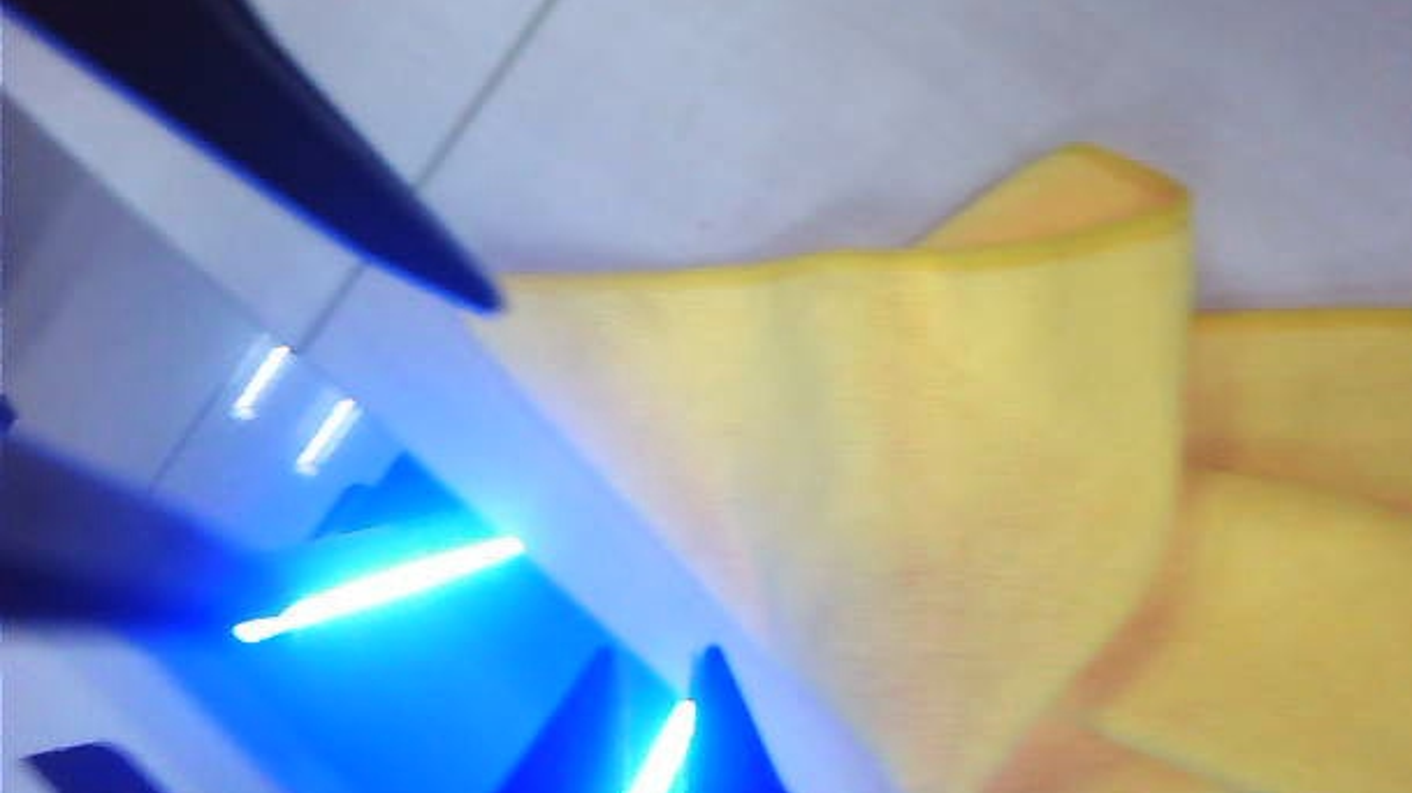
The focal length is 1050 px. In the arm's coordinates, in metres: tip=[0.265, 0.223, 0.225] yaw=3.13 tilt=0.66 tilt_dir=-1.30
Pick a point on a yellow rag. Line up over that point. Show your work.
Yellow rag: pixel (1100, 548)
Going straight down, the gripper lands at: (870, 459)
Gap right in the picture ≈ 0.052 m
Gap up in the picture ≈ -0.016 m
Picture right, in the arm's axes = (cos(yaw), sin(yaw)) = (cos(3.13), sin(3.13)) = (-1.000, 0.012)
Picture up, in the arm's axes = (-sin(yaw), cos(yaw)) = (-0.012, -1.000)
Move = gap right * picture right + gap up * picture up = 0.052 * (-1.000, 0.012) + (-0.016) * (-0.012, -1.000) = (-0.052, 0.017) m
New position = tip + move = (0.265, 0.223) + (-0.052, 0.017) = (0.213, 0.240) m
Length of the move = sqrt((-0.052)^2 + 0.017^2) = 0.055 m
Lined up to begin with (within 0.02 m)? 0.055 >= 0.02, so no
